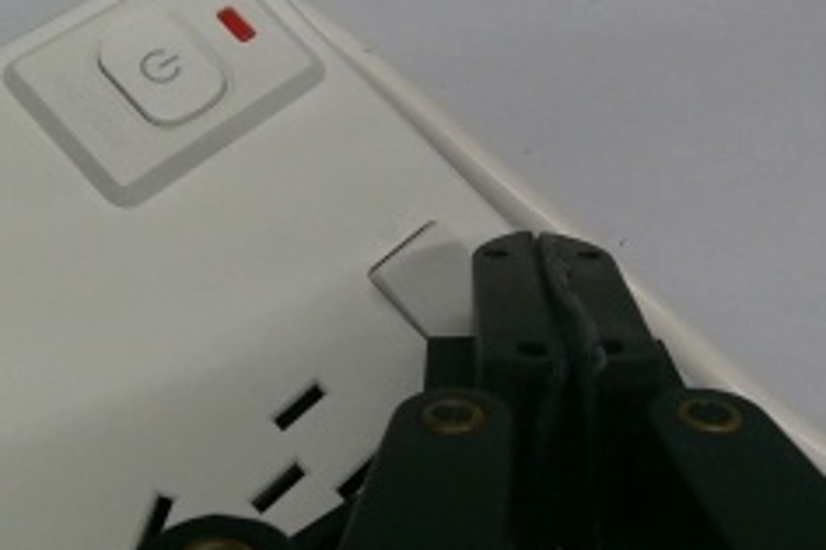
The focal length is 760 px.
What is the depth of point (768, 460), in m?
0.067
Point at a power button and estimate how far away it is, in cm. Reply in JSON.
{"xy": [155, 61], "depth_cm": 11.4}
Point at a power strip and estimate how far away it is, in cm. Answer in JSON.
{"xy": [103, 275], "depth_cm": 10.5}
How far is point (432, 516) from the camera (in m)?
0.061
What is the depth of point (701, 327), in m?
0.149
